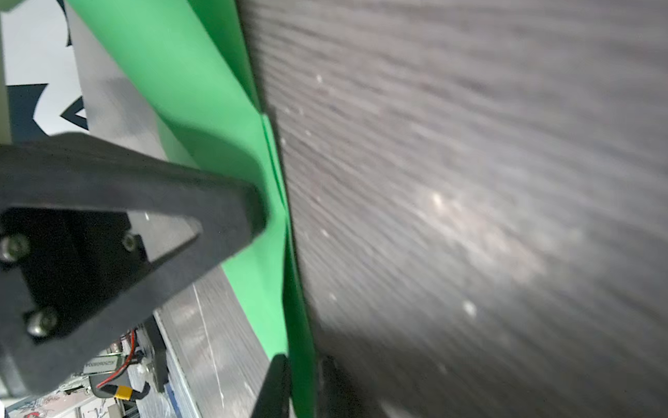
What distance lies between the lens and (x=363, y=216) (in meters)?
0.072

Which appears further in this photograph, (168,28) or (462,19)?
(168,28)

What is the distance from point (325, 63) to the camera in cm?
6.8

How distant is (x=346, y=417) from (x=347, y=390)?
2.1 cm

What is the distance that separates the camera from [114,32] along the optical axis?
0.280ft

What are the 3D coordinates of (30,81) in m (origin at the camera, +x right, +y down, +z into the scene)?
(-0.443, -0.175, 0.460)

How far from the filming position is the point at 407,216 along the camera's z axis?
0.208 feet

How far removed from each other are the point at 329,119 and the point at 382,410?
6.3cm

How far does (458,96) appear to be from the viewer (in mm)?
50

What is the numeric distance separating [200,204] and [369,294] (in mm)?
49

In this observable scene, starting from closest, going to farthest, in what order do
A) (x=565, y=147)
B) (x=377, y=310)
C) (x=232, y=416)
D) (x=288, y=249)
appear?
(x=565, y=147), (x=377, y=310), (x=288, y=249), (x=232, y=416)

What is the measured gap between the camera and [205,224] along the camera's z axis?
0.093 meters

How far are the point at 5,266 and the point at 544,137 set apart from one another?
123 millimetres

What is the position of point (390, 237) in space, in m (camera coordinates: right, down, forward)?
(0.010, 0.005, 0.068)

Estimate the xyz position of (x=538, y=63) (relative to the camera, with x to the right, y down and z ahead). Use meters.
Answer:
(0.024, -0.016, 0.042)

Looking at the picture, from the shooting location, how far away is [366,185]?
6.9 cm

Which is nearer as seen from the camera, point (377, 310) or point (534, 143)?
point (534, 143)

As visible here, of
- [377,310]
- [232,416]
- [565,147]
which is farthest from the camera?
[232,416]

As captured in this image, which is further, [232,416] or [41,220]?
[232,416]

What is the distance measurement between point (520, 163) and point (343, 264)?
0.045 meters

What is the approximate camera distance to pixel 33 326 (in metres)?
0.092

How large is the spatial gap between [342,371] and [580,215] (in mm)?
69

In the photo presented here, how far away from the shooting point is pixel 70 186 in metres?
0.084
